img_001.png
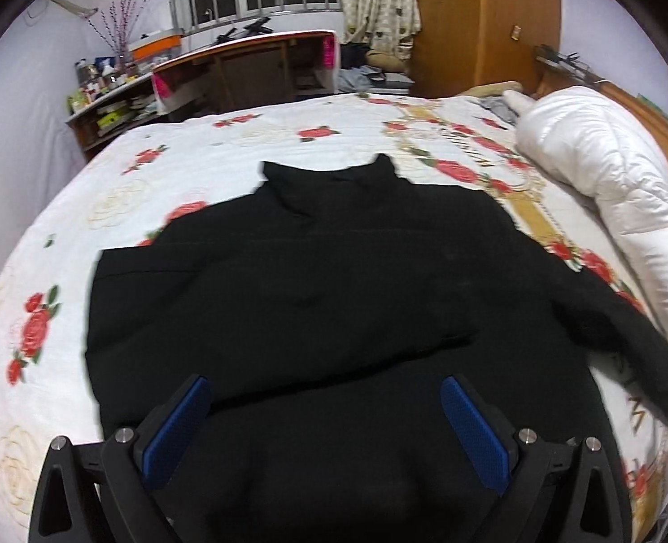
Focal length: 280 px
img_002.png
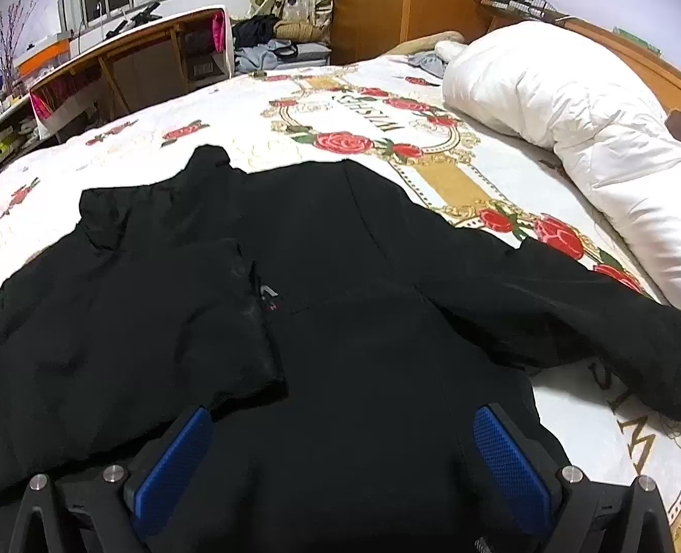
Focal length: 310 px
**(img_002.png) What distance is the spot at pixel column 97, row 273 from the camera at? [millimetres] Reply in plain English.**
224 millimetres.

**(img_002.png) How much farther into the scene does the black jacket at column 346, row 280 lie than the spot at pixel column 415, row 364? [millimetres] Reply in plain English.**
Something like 41 millimetres.

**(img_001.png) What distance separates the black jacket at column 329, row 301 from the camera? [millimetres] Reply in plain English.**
214 millimetres from the camera.

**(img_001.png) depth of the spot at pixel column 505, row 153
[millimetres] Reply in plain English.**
Its depth is about 605 millimetres.

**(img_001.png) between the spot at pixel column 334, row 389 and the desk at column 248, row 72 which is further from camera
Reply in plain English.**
The more distant is the desk at column 248, row 72.

